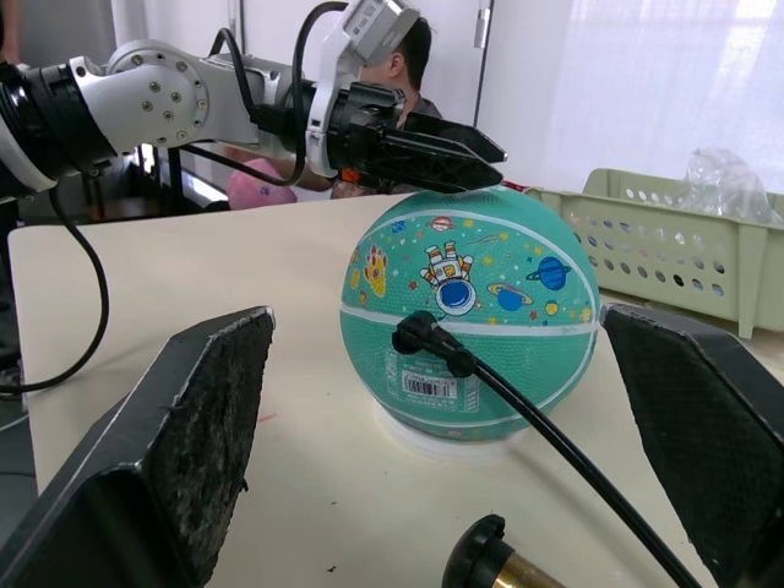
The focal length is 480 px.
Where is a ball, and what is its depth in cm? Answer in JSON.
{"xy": [485, 260], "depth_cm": 26.7}
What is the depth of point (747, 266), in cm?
45.7
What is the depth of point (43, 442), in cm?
29.9
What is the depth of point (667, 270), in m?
0.508
